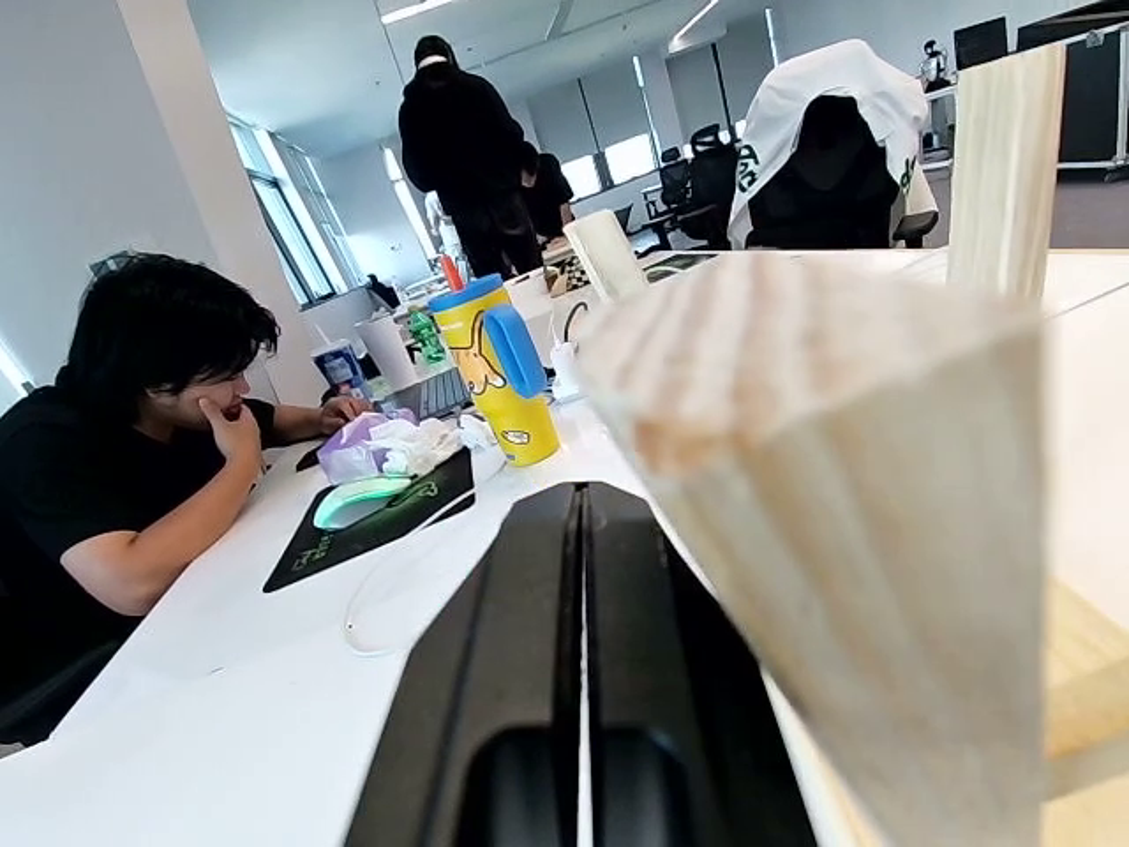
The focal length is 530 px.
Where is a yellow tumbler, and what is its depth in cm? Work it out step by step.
Pixel: (484, 330)
Endpoints: (463, 288), (543, 457)
Apparent size = √((543 - 463)² + (457 - 288)²) = 187 px
True size ≈ 20.1 cm
Distance = focal length × true size / apparent size = 530 × 20.1 / 187 = 57.0 cm
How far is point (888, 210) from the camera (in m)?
1.49
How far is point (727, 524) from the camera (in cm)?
7.1
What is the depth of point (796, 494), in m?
0.07
